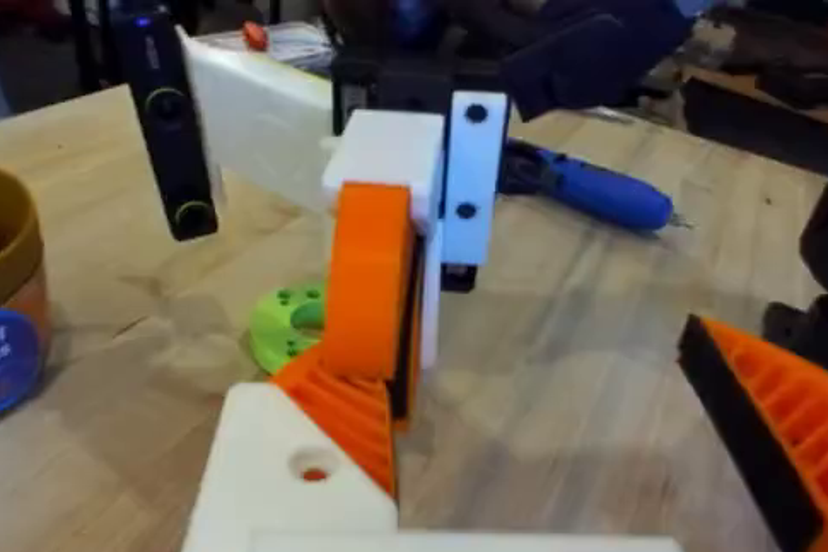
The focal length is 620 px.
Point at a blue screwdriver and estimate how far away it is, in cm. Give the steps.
Pixel: (591, 188)
Endpoints: (588, 212), (602, 168)
Span in pixels = sqrt((602 - 588)**2 + (212 - 168)**2) = 46 px
Real span ~ 4.3 cm
Depth = focal length * real span / span in pixels = 620 * 4.3 / 46 = 58.0 cm
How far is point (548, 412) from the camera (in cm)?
39.7
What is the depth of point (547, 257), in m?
0.55
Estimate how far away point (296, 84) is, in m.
0.25
